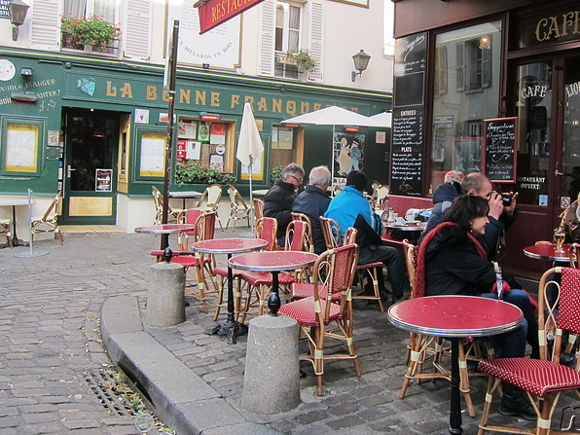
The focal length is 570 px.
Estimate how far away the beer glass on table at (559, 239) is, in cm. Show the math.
Endpoints: (560, 225), (558, 252)
Real span ≈ 24.0 cm
Span in the image = √((560 − 558)² + (252 − 225)²) = 27 px
Depth = focal length × real span ÷ span in the image = 570 × 24.0 ÷ 27 = 506.7 cm
